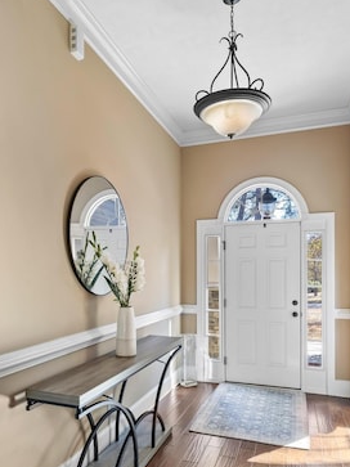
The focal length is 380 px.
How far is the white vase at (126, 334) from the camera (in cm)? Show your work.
Edge pixels: (126, 306), (126, 356)
Real span ~ 34.7 cm
Apparent span = 356 - 306 = 50 px
Depth = focal length * real span / apparent span = 380 * 34.7 / 50 = 263.7 cm
